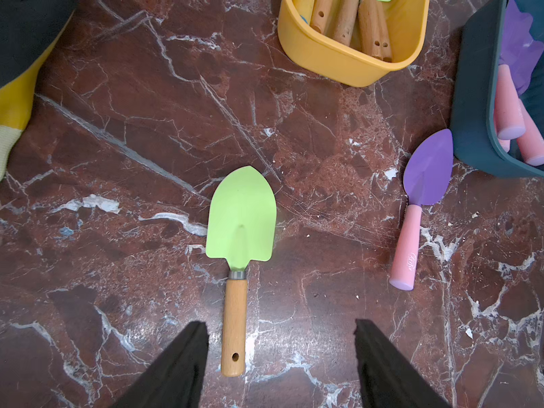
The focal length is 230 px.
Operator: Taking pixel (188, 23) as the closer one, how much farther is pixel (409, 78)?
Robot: Approx. 6.5 centimetres.
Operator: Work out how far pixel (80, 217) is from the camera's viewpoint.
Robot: Approx. 22.3 centimetres.
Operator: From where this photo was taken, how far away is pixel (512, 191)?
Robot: Approx. 35.5 centimetres.
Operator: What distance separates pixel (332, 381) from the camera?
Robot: Approx. 27.2 centimetres.
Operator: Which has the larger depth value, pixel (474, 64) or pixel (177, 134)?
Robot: Pixel (474, 64).
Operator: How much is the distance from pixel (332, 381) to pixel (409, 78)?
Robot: Approx. 39.0 centimetres.
